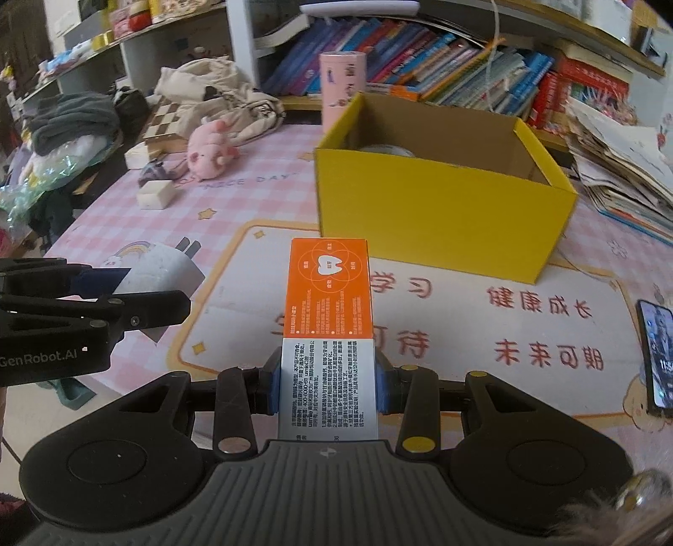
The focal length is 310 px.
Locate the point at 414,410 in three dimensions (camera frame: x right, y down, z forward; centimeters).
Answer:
(2.2, 3.3, 7.2)

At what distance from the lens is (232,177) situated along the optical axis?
1.520 feet

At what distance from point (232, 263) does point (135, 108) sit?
54.0 centimetres

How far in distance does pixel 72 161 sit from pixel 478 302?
2.283 ft

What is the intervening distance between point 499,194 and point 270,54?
63.5 cm

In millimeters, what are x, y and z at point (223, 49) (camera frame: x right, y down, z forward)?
(-287, -649, 672)

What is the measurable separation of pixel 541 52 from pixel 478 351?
694 millimetres

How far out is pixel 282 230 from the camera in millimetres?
363

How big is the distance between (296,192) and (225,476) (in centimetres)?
40.5

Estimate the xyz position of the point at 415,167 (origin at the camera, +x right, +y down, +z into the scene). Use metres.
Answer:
(0.073, -0.092, 0.237)

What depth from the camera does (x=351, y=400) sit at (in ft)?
0.361

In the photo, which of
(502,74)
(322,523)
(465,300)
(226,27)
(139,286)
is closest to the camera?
(322,523)

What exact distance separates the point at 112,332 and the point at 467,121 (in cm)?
45.6

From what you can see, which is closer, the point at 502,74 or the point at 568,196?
the point at 568,196

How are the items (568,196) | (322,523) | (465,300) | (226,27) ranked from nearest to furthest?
(322,523)
(568,196)
(465,300)
(226,27)

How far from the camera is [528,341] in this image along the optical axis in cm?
24.5

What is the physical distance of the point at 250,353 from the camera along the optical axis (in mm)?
257

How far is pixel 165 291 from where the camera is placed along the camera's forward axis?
0.484 ft

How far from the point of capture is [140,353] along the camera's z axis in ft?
0.841

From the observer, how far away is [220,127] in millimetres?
448

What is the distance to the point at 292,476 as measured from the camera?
0.046 meters

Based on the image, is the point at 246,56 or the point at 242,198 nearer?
the point at 242,198

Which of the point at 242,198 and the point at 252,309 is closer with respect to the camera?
the point at 252,309
